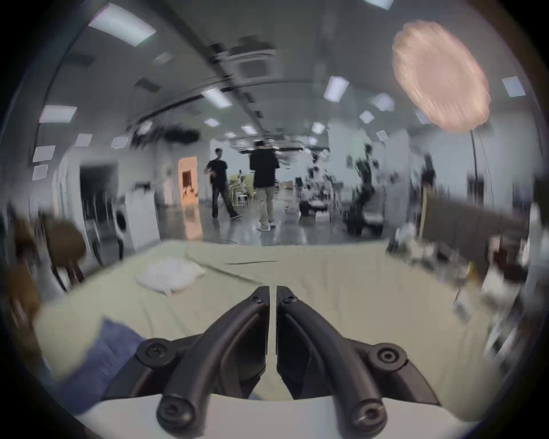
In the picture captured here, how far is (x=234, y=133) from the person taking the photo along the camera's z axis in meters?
6.357

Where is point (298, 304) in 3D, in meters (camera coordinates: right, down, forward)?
(0.013, 0.048, 0.083)

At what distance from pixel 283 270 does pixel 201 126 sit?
7464 millimetres

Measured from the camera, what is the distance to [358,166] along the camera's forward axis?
246.0 cm

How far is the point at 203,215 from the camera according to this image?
14.773ft

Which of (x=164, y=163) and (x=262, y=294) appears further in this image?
(x=164, y=163)

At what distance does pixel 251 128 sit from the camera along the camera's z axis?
6395mm

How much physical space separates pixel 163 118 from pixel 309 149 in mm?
6645

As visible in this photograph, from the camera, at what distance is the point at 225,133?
20.482 ft

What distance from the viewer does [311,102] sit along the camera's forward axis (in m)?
5.234

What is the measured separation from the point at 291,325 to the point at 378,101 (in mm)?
8092

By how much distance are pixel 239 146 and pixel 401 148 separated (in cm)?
621.3

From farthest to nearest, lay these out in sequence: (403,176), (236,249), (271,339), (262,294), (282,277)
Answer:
1. (403,176)
2. (236,249)
3. (282,277)
4. (271,339)
5. (262,294)

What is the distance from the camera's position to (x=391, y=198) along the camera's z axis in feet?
8.765

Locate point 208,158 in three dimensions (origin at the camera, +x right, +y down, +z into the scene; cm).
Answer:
(-285.9, -265.0, 629.5)

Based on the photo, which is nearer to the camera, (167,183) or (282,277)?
(282,277)

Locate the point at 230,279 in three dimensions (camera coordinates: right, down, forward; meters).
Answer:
(-0.190, 0.258, 0.654)

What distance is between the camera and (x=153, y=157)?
5640 mm

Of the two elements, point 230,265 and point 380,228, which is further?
point 380,228

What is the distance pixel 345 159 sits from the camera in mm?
5421

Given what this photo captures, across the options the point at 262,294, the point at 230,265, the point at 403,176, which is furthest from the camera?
the point at 403,176

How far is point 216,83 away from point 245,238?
4.491m

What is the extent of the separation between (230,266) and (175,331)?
44.8 centimetres
